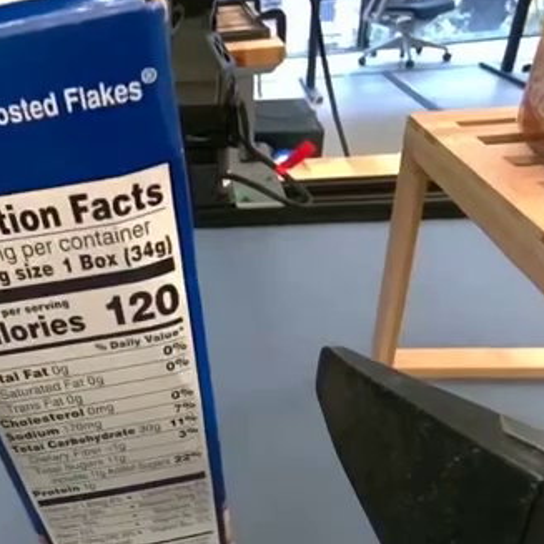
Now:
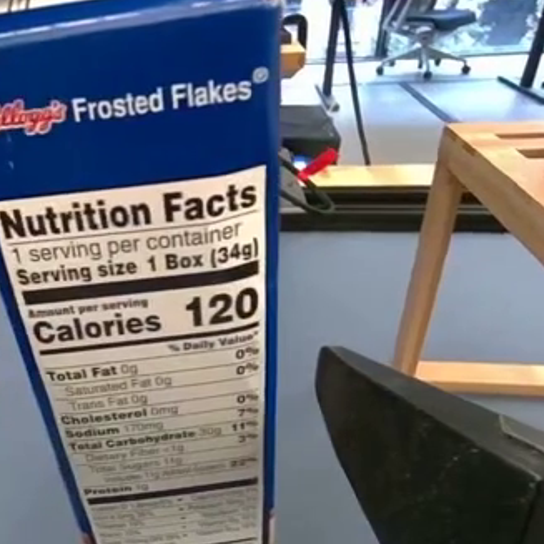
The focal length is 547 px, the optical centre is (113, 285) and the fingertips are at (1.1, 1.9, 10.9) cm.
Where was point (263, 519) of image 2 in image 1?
[217, 513]
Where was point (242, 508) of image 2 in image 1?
[193, 502]
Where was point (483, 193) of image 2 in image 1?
[444, 181]
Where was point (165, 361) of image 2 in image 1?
[95, 360]
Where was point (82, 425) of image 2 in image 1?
[21, 427]
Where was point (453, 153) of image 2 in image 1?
[416, 143]
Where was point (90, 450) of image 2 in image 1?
[33, 451]
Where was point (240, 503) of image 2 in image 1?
[190, 497]
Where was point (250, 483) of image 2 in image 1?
[197, 477]
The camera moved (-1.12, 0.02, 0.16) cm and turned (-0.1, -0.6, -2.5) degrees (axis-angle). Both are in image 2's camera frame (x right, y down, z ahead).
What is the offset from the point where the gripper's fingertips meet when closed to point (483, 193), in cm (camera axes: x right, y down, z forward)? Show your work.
Same point in image 1: (444, 181)
Lens distortion: small
Corrected for the turn = (444, 181) rotated by (0.1, 0.6, 2.5) degrees = (456, 194)
Disparity in x = 456 − 483 = -27 px
Pixels from centre = 456 − 113 = 343 px
Depth = (focal length × move right − pixels from centre × move ahead) / disparity = (547 × (-1.12) − 343 × 0.16) / (-27) = (-612.64 − 54.88) / (-27) = -667.52 / (-27) = 24.7 cm
Right of the camera ≈ 17.0 cm
Down from the camera ≈ -4.2 cm
From the fingertips = (right, down, depth) − fingertips = (17.0, -4.2, 24.7) − (1.1, 1.9, 10.9) = (15.9, -6.1, 13.8) cm
If I closed now, would that point be between the fingertips? no
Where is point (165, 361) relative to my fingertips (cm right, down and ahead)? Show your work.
Same point in image 1: (95, 360)
Lens distortion: small
Corrected for the turn = (95, 360) rotated by (0.1, 0.6, 2.5) degrees = (98, 358)
Disparity in x = 98 − 165 = -67 px
Pixels from centre = 98 − 113 = -15 px
Depth = (focal length × move right − pixels from centre × move ahead) / disparity = (547 × (-1.12) − (-15) × 0.16) / (-67) = (-612.64 − (-2.4)) / (-67) = -610.24 / (-67) = 9.1 cm
Right of the camera = (x − centre x) × depth / focal length = (165 − 113) × 9.1 / 547 = 0.9 cm
Down from the camera = (y − centre y) × depth / focal length = (361 − 285) × 9.1 / 547 = 1.3 cm
From the fingertips = (right, down, depth) − fingertips = (0.9, 1.3, 9.1) − (1.1, 1.9, 10.9) = (-0.2, -0.6, -1.8) cm
If I closed now, would that point be between the fingertips? maybe
